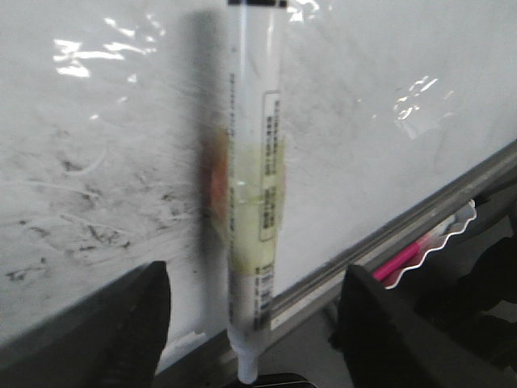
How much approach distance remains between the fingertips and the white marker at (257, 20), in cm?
1.1
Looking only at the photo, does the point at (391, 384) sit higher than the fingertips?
no
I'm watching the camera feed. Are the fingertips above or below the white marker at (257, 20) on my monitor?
below
